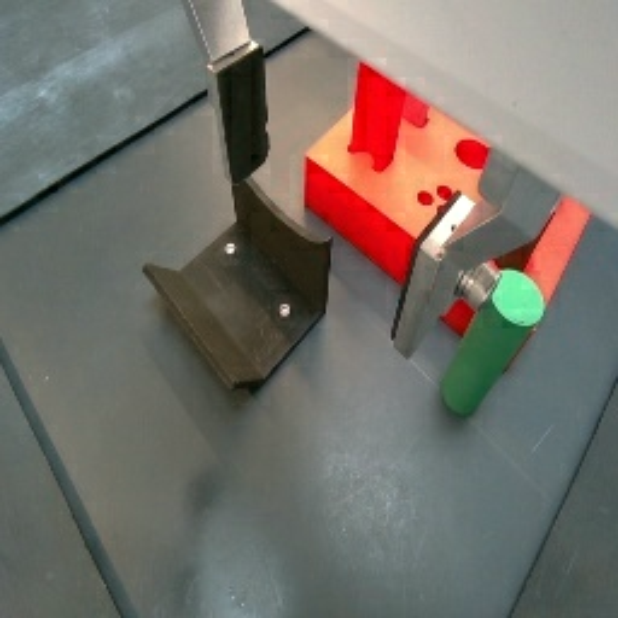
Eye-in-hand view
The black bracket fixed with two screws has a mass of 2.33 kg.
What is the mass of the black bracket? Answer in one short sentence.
The black bracket has a mass of 2.33 kg.
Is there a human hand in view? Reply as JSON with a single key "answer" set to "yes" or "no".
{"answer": "no"}
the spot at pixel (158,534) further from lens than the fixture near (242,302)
No.
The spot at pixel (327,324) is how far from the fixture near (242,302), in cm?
7.7 cm.
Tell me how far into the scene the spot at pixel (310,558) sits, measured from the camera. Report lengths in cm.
25.5 cm.
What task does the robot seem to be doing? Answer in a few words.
Handling pegs and a holed block
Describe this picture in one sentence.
A robot gripper is above a dark grey surface that holds a black curved bracket, a red block with holes and a green cylinder.
